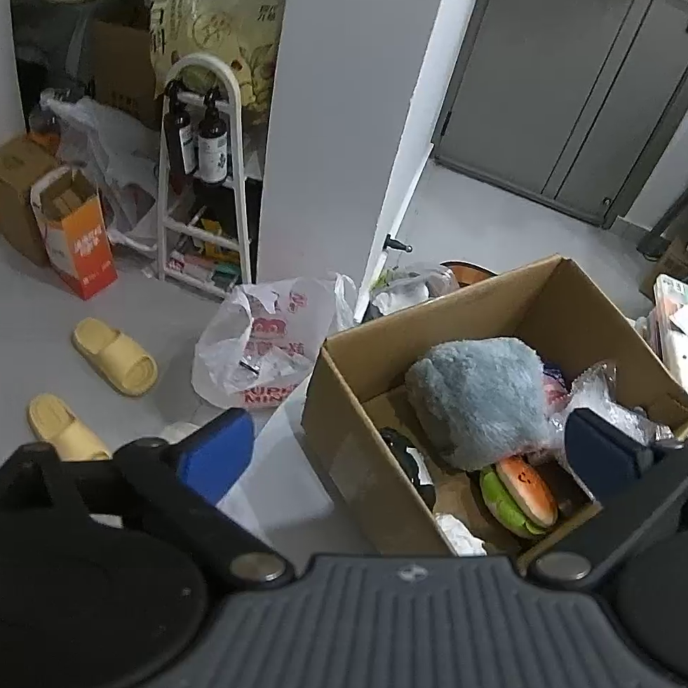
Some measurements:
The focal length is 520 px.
[request] What distance separates the cardboard box seen at x=17, y=165 from the camera, in centimetres?
[reply] 100.6cm
[request] What's the grasp width for the grey plush seen at x=477, y=396, in centimetres?
[reply] 7.8cm
